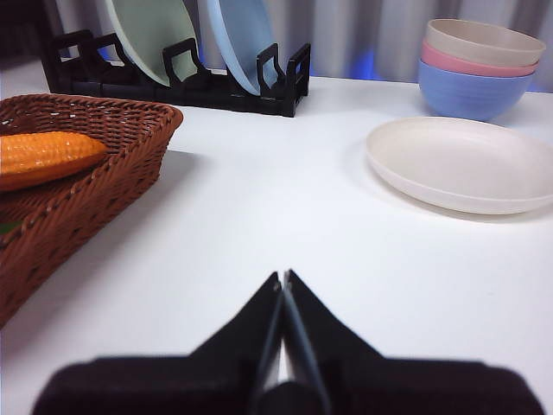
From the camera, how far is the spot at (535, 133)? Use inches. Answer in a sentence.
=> Along the camera's viewing axis, the spot at (535, 133) is 21.1 in out.
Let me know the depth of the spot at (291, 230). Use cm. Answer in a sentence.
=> The spot at (291, 230) has a depth from the camera of 34.0 cm.
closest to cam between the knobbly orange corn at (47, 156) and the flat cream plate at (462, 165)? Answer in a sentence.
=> Measured from the camera, the closer of the knobbly orange corn at (47, 156) and the flat cream plate at (462, 165) is the knobbly orange corn.
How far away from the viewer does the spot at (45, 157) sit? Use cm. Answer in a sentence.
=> The camera sees the spot at (45, 157) at a depth of 33.9 cm.
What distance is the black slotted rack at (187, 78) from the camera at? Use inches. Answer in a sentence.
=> From where the picture was taken, the black slotted rack at (187, 78) is about 25.3 in away.
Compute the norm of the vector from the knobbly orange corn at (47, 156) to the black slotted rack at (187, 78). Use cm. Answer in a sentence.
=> In the real scene, the knobbly orange corn at (47, 156) and the black slotted rack at (187, 78) are separated by 35.0 cm, point to point.
